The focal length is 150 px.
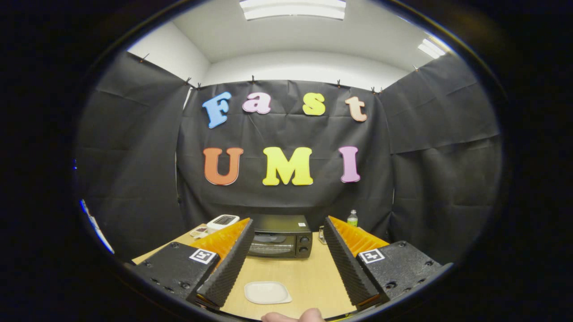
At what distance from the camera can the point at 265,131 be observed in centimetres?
108.3

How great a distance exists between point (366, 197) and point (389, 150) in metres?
0.513

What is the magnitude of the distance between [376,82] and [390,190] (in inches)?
57.41

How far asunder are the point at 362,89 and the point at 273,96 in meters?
0.965

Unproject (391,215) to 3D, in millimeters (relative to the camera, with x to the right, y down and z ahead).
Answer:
(839, 468, 951)

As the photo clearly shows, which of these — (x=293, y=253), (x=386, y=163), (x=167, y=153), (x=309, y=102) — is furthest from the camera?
(x=309, y=102)

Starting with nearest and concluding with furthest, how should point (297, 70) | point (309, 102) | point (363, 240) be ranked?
point (363, 240) < point (309, 102) < point (297, 70)

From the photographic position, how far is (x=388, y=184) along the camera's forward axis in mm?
1002

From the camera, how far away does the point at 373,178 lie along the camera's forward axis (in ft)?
3.410

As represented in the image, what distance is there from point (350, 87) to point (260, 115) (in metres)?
0.997

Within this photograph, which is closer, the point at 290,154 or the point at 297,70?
the point at 290,154

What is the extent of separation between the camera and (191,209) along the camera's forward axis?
90.2cm

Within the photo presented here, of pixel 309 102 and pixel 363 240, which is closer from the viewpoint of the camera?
pixel 363 240

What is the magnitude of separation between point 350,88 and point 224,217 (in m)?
1.691

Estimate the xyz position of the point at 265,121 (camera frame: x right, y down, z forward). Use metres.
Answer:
(-0.198, -0.409, 1.095)

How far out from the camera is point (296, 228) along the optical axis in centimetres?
55.8

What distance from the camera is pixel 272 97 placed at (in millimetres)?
1144

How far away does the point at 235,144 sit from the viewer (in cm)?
104.3

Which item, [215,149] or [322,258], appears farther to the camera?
[215,149]

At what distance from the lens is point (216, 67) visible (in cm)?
130.9

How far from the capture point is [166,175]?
2.626ft

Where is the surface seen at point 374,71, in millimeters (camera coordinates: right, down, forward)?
(1140, -1498, 1328)

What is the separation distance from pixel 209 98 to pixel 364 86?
1635 millimetres
